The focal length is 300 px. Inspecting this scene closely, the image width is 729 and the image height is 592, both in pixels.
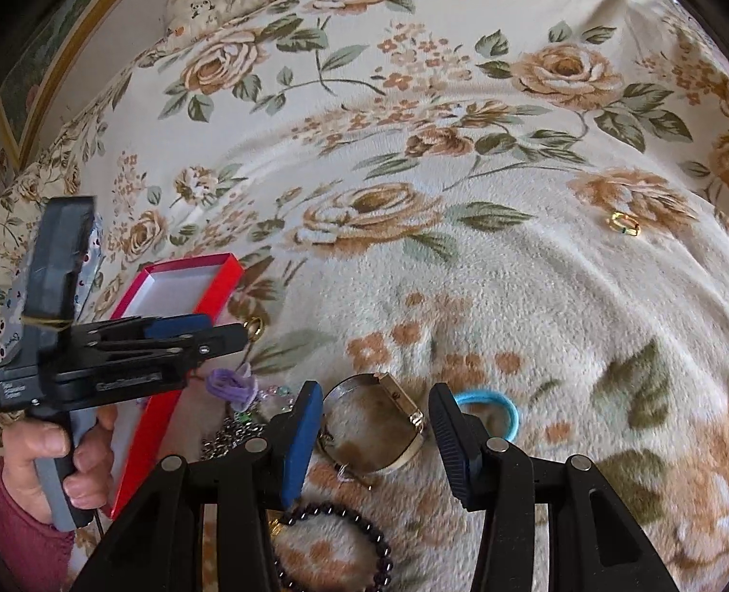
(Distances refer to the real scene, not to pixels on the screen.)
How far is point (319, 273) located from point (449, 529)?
20.3 cm

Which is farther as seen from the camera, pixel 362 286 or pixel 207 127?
pixel 207 127

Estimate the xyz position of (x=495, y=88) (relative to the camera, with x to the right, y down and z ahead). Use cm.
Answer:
(19.2, -31.6, 32.8)

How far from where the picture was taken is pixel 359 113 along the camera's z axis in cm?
40.5

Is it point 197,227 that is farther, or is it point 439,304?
point 197,227

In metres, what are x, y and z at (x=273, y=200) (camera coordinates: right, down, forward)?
(-0.124, -0.131, 0.377)

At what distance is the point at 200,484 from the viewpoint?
0.060 metres

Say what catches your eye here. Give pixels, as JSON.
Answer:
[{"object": "metal bangle", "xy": [374, 424]}]

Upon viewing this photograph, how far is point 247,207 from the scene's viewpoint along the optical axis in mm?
401

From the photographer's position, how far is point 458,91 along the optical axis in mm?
350

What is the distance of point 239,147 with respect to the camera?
442mm

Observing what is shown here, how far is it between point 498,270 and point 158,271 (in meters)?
0.417

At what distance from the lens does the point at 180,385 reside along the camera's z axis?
0.122 meters

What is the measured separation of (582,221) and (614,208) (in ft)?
0.155

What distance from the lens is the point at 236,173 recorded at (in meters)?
0.471

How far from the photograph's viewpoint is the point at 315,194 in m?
0.337

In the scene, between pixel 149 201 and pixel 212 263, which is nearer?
pixel 212 263

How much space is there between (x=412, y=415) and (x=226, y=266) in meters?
0.231
